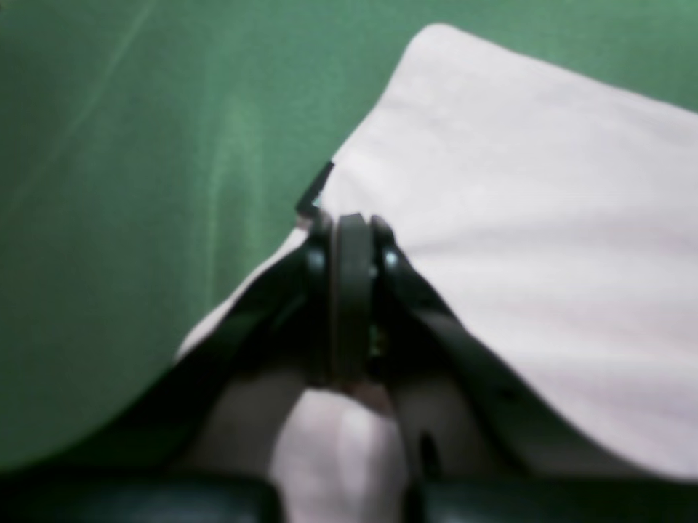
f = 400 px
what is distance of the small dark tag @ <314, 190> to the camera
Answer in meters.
The camera is 0.119 meters from the small dark tag @ <314, 190>.
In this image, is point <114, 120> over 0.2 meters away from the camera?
nope
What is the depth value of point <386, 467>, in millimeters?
I'd estimate 88 millimeters.
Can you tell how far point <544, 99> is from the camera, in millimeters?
118 millimeters, roughly.
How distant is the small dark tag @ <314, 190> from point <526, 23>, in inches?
About 3.5 inches apart.
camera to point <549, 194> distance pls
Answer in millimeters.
I'd estimate 108 millimeters.
